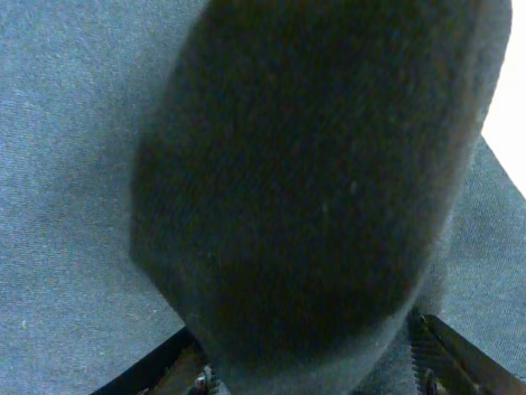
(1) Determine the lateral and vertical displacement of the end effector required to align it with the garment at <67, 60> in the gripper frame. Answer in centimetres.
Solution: left: 6.2 centimetres, then up: 6.5 centimetres
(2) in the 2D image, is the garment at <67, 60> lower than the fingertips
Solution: no
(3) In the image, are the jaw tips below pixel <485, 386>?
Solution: no
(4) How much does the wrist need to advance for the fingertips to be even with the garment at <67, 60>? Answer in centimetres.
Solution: 2.4 centimetres
